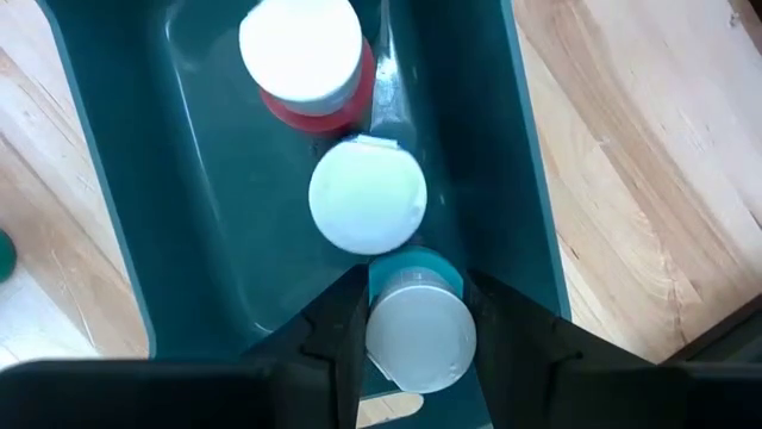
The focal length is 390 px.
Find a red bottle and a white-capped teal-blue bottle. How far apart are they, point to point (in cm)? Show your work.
Red bottle: at (299, 60), depth ≈ 8.1 cm
White-capped teal-blue bottle: at (416, 340), depth ≈ 8.7 cm
Gap in the image plane ≈ 6.6 cm
Depth gap = 8.7 - 8.1 = 0.6 cm
Straight-line distance = √(gap in the image plane² + depth gap²) = √(6.6² + 0.6²) = 6.6 cm
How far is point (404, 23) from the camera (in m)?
0.176
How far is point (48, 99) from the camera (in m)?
0.180
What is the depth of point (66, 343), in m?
0.192
